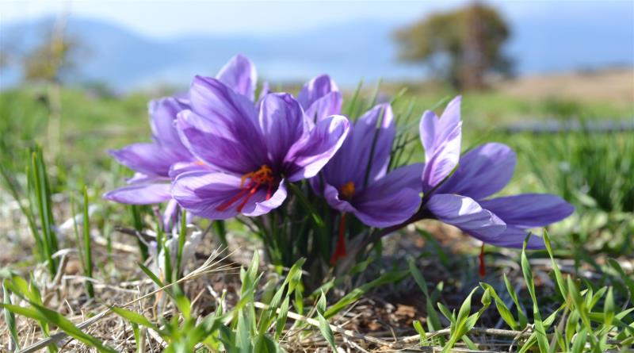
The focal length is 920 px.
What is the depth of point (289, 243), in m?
0.375
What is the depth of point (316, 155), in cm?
32.6
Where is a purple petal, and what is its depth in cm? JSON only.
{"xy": [221, 195], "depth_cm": 33.5}
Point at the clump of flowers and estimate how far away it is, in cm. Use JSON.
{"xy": [320, 170], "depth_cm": 33.2}
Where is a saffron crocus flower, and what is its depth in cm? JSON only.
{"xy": [248, 149], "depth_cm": 33.9}
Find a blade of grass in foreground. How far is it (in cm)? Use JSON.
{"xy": [87, 247], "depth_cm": 37.3}
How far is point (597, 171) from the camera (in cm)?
55.4
